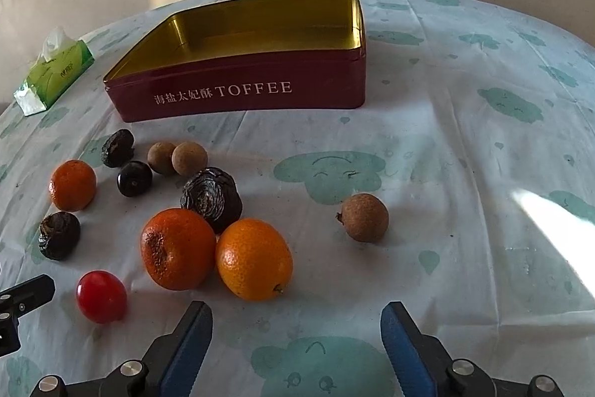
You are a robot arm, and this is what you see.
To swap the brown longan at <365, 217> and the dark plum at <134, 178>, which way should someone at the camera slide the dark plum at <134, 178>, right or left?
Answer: Right.
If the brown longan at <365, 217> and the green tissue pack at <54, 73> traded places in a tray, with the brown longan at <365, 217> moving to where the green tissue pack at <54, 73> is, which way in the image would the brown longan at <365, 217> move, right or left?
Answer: Left.
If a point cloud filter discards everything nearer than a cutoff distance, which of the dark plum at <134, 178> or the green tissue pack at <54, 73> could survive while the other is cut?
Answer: The green tissue pack.
